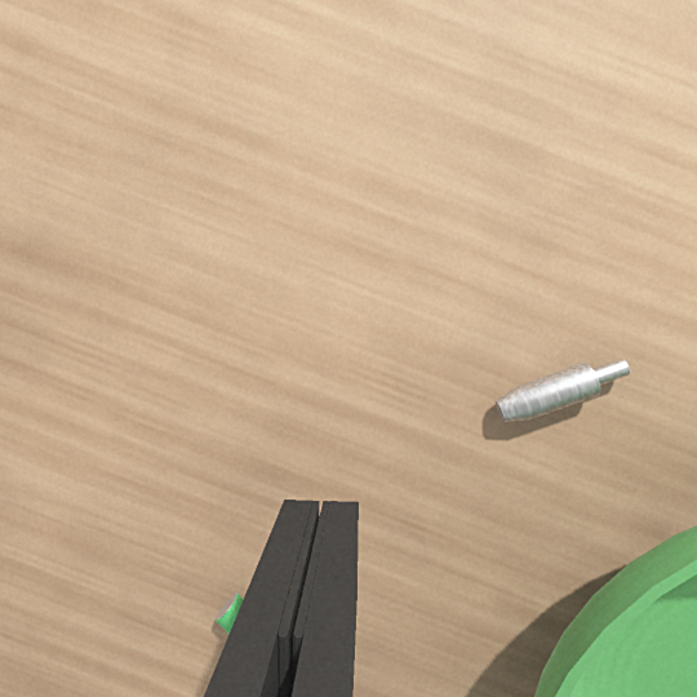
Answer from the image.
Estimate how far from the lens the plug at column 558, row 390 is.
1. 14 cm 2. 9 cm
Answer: 1.
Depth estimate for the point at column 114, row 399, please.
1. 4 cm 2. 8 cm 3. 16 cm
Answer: 3.
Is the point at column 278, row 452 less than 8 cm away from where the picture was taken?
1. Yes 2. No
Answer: 2.
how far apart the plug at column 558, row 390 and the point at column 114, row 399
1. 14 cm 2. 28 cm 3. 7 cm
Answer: 1.
